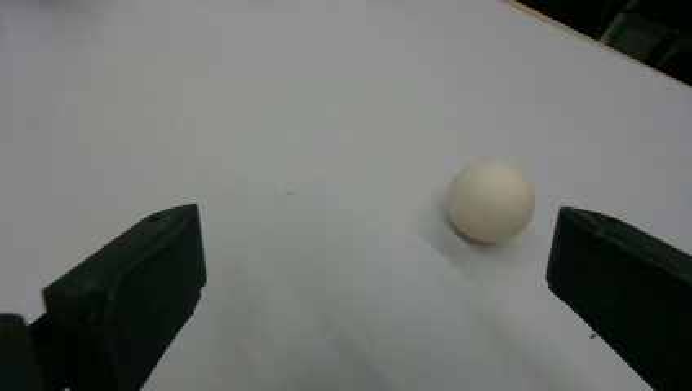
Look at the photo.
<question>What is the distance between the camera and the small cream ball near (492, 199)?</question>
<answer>15.9 centimeters</answer>
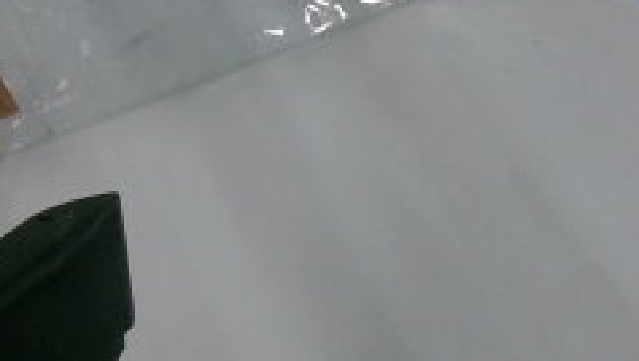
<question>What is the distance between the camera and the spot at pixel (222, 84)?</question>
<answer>29.8 centimeters</answer>
